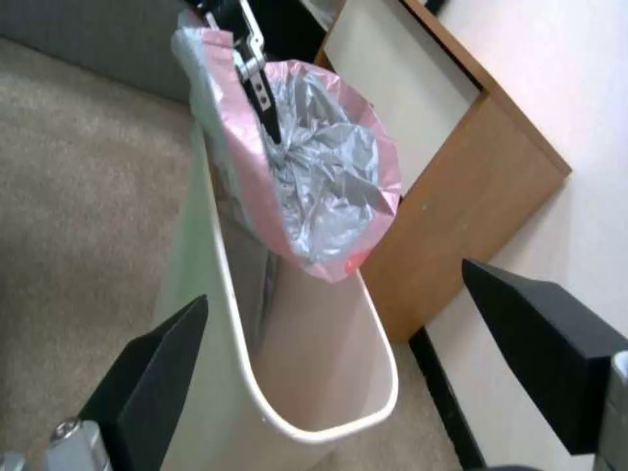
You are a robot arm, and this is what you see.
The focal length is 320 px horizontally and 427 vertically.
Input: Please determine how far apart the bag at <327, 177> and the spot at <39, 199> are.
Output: That's roughly 44.8 cm.
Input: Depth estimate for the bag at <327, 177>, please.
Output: The bag at <327, 177> sits about 34.7 cm away.
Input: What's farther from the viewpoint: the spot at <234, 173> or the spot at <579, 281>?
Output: The spot at <579, 281>, by depth.
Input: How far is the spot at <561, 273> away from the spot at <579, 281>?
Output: approx 2.9 cm
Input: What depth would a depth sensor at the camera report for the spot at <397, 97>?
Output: That's 51.3 cm.
